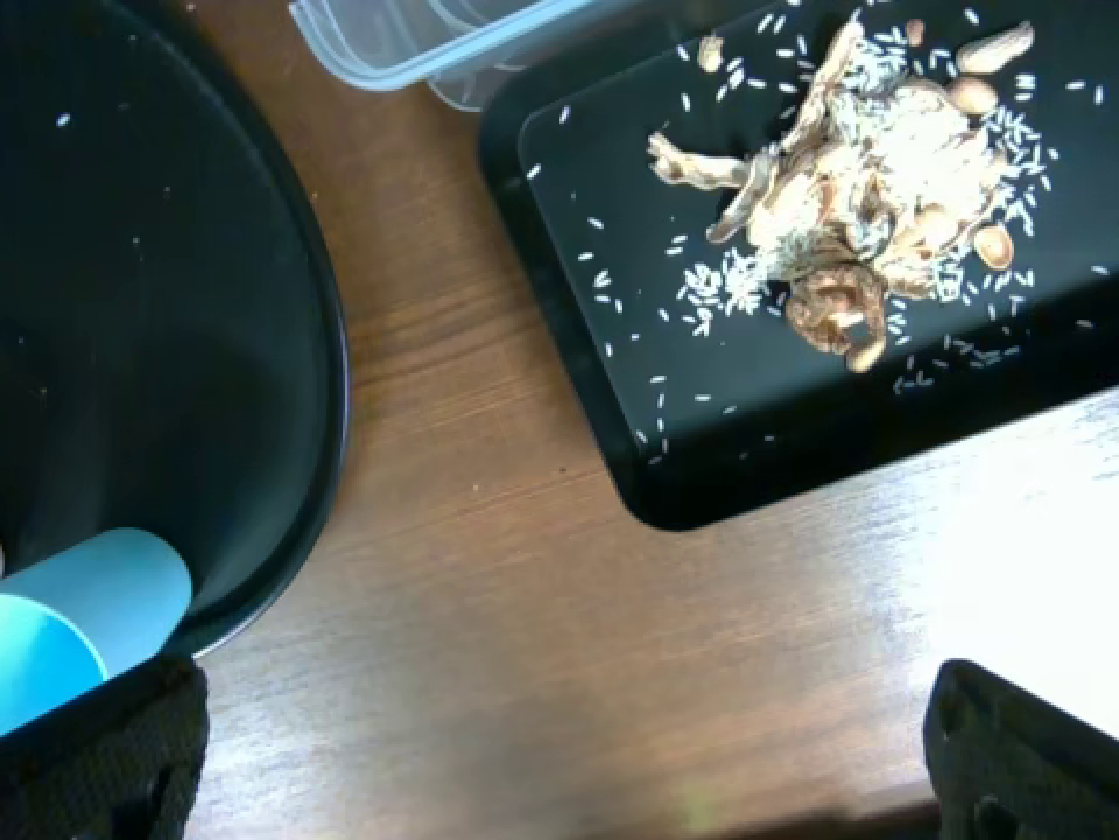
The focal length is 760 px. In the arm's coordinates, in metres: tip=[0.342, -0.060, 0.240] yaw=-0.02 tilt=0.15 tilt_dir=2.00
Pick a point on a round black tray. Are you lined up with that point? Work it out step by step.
Round black tray: at (85, 330)
Where the gripper would land: (602, 336)
Offset right in the picture ~ -0.238 m
Offset up in the picture ~ 0.000 m
Picture right, in the arm's axes = (cos(yaw), sin(yaw)) = (cos(-0.02), sin(-0.02)) = (1.000, -0.020)
Picture up, in the arm's axes = (-sin(yaw), cos(yaw)) = (0.020, 1.000)
Move = offset right * picture right + offset up * picture up = -0.238 * (1.000, -0.020) + 0.000 * (0.020, 1.000) = (-0.238, 0.005) m
New position = tip + move = (0.342, -0.060) + (-0.238, 0.005) = (0.104, -0.055) m
Length of the move = sqrt((-0.238)**2 + 0.005**2) = 0.238 m
Lined up (within 0.02 m)? 0.238 >= 0.02, so no
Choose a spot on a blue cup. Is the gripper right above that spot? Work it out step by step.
Blue cup: at (80, 617)
Where the gripper would land: (602, 336)
Offset right in the picture ~ -0.207 m
Offset up in the picture ~ -0.103 m
Picture right, in the arm's axes = (cos(yaw), sin(yaw)) = (cos(-0.02), sin(-0.02)) = (1.000, -0.020)
Picture up, in the arm's axes = (-sin(yaw), cos(yaw)) = (0.020, 1.000)
Move = offset right * picture right + offset up * picture up = -0.207 * (1.000, -0.020) + (-0.103) * (0.020, 1.000) = (-0.209, -0.099) m
New position = tip + move = (0.342, -0.060) + (-0.209, -0.099) = (0.133, -0.159) m
Length of the move = sqrt((-0.209)**2 + (-0.099)**2) = 0.231 m
Lined up (within 0.02 m)? 0.231 >= 0.02, so no
